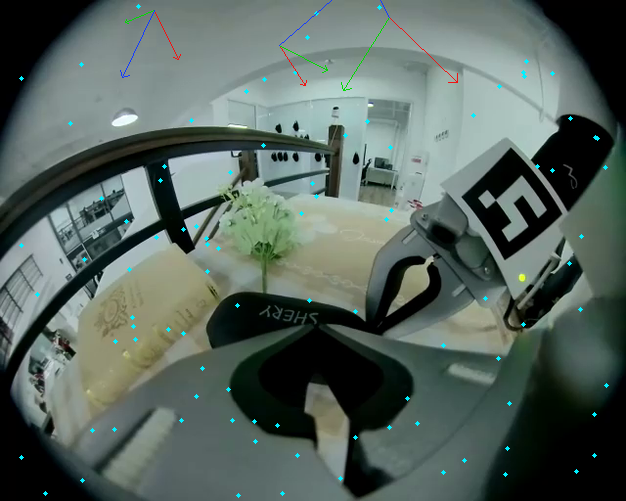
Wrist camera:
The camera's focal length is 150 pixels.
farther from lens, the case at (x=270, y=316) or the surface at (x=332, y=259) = The surface at (x=332, y=259).
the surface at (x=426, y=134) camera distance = 169 cm.
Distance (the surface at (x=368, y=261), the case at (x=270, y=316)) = 20 cm.
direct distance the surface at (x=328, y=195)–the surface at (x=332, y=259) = 137 cm.
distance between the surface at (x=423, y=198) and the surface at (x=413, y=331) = 247 cm.
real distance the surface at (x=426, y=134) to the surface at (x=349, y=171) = 173 cm.
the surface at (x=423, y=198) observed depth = 183 cm.
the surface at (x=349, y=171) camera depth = 305 cm.
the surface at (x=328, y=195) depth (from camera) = 148 cm.
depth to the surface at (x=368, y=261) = 26 cm.
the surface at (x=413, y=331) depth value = 11 cm.
